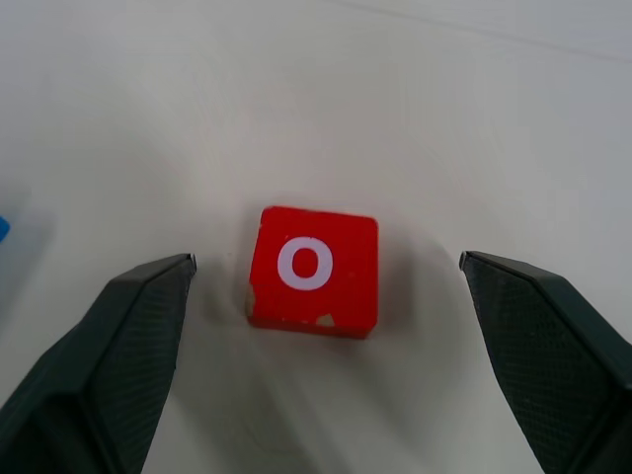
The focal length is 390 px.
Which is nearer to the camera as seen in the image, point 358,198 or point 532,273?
point 532,273

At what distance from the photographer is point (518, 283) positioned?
75 millimetres

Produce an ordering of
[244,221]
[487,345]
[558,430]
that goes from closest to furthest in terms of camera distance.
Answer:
[558,430] → [487,345] → [244,221]

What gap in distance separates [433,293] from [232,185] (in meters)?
0.067

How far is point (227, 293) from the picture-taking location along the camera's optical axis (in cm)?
10.5

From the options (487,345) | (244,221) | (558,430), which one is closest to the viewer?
(558,430)

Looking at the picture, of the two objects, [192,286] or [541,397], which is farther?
[192,286]

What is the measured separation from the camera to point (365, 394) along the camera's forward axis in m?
0.097

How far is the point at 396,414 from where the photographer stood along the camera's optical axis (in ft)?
0.311

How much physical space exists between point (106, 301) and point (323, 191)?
0.071 m

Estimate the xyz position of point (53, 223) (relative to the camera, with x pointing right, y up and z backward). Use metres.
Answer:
(-0.072, 0.004, -0.109)

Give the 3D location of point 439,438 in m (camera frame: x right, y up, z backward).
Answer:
(0.031, -0.048, -0.092)

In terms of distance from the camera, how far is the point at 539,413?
0.228 ft

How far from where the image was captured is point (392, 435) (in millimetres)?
93

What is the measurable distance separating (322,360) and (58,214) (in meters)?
0.085

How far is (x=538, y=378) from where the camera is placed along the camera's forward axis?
0.070 meters

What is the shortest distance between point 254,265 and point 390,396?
47 mm

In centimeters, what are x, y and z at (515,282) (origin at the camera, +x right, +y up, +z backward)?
(4.0, -0.9, -7.6)

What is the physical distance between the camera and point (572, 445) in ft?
0.205

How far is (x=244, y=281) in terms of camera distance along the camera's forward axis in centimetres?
10.7

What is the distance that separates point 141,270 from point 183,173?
4.6 cm

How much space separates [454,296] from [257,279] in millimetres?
55

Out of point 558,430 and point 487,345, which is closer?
point 558,430
